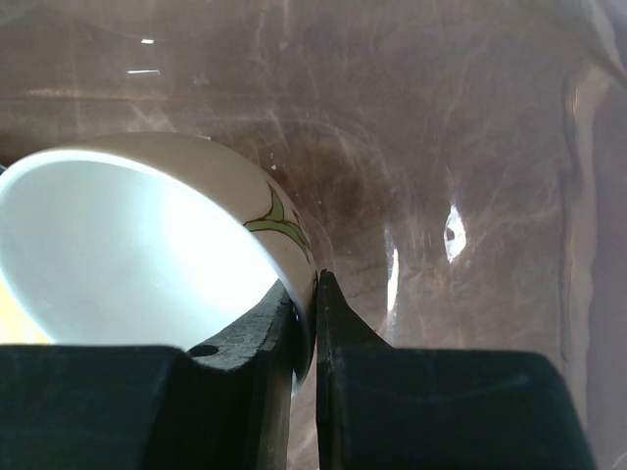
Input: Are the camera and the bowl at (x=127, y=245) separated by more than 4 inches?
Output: Yes.
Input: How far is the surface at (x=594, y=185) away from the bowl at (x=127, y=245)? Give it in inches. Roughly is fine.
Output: About 9 inches.
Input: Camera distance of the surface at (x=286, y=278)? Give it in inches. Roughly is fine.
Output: About 4 inches.
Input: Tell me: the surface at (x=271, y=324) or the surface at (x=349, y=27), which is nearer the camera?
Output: The surface at (x=271, y=324).
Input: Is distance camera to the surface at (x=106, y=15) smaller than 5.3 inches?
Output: No.
